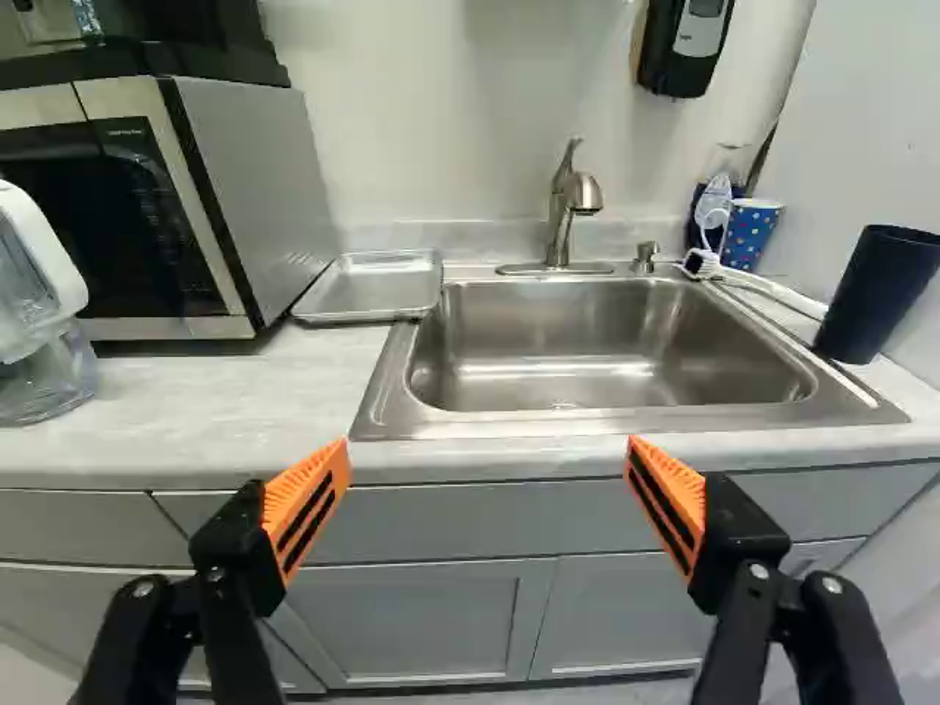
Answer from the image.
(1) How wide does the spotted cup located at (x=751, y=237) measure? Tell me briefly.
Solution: I'd estimate 78 millimetres.
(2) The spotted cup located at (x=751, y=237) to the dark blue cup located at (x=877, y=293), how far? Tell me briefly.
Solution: I'd say 301 millimetres.
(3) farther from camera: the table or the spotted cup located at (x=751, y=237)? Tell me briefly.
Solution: The spotted cup is farther.
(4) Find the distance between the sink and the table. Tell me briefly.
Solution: roughly 747 millimetres
